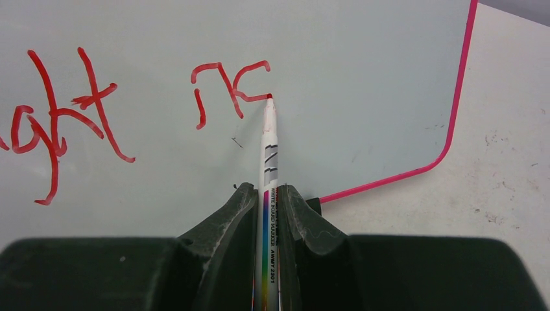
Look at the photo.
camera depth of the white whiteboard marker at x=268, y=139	15.9 cm
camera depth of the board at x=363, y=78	19.3 cm
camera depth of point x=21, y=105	14.4 cm
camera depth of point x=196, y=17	14.9 cm
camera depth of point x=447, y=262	3.1 cm
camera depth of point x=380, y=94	20.3 cm
